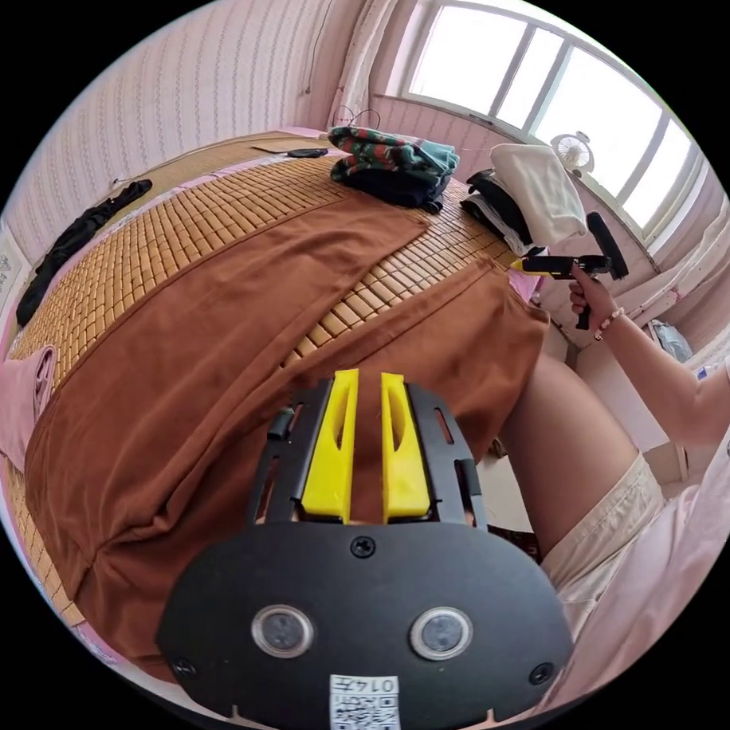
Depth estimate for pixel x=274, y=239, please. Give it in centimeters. 36.5 centimeters.
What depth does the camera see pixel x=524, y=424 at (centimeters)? It's 28.1 centimeters away.
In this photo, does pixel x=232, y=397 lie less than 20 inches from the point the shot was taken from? Yes
